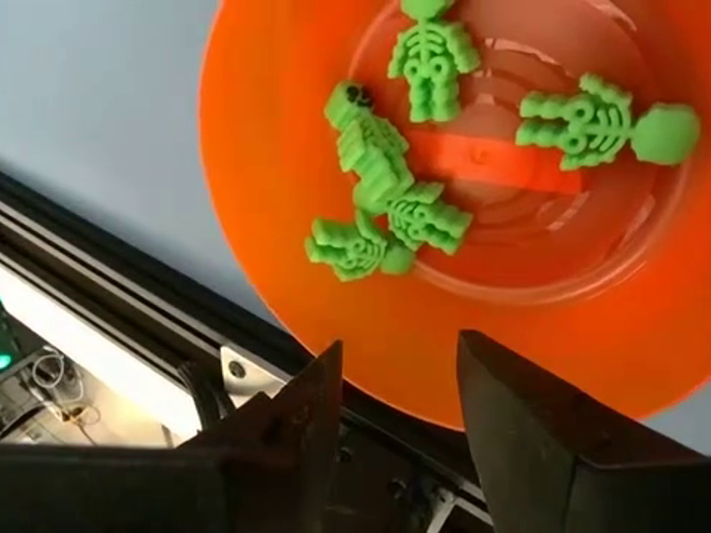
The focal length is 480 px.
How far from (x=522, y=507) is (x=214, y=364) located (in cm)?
19.6

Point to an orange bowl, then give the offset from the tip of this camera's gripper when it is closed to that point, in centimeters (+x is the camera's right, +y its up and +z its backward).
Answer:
[695, 296], offset (6.1, 1.4, 1.3)

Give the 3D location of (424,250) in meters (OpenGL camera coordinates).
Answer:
(0.021, 0.005, -0.148)

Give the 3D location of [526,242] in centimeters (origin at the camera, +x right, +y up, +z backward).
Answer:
(4.7, 0.7, -13.4)

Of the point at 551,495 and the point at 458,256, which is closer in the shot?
the point at 551,495

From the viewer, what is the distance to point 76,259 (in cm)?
26.1

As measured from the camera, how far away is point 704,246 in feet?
0.321

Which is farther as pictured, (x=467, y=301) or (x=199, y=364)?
(x=199, y=364)

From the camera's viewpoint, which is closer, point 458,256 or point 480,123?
point 480,123

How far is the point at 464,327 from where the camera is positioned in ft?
0.483

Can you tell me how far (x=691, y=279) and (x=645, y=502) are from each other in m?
0.071

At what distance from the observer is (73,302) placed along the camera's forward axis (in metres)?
0.296

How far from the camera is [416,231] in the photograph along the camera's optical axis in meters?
0.137

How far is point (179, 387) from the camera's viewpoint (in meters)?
0.283

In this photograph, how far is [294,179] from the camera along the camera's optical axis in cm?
13.6

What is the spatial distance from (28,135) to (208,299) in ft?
0.435

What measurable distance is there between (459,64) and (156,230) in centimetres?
17.5

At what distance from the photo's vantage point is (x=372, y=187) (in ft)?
0.430
